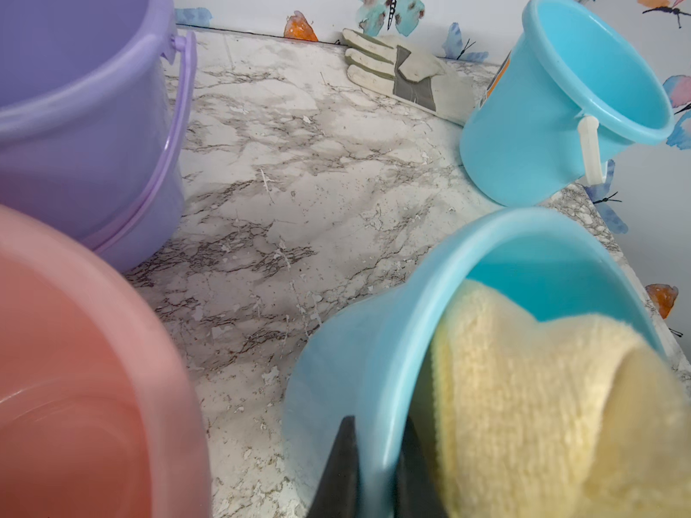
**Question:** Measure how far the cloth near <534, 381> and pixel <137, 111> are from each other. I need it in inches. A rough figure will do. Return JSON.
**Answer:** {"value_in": 8}

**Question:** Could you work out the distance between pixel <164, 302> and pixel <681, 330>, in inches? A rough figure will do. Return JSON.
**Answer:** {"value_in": 32}

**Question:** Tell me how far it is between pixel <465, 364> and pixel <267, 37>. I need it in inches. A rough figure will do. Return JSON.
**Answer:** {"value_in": 21}

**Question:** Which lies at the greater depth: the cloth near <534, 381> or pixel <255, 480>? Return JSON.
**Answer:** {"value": "pixel <255, 480>"}

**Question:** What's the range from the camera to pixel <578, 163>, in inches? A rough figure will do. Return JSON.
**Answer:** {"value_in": 13}

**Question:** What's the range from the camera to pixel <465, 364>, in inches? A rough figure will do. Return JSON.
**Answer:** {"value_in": 3}

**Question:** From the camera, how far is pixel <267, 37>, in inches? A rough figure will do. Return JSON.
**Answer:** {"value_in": 18}

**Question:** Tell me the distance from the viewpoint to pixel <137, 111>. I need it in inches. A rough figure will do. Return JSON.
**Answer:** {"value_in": 6}

